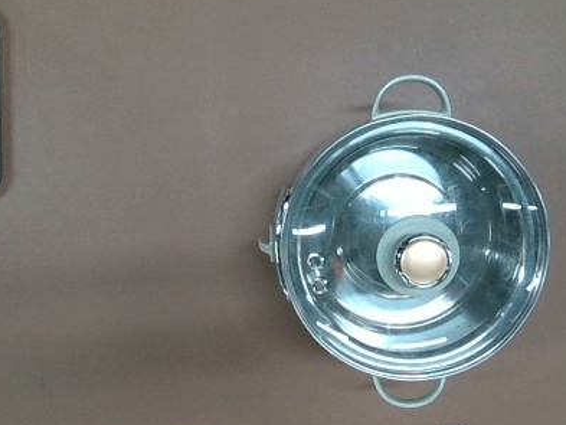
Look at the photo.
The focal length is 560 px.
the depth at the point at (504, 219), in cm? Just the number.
52.5
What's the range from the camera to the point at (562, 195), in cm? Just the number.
60.8
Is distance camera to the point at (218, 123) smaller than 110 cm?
Yes
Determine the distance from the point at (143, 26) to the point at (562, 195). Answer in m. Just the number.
0.500
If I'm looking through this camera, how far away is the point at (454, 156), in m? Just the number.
0.526
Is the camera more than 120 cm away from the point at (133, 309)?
No
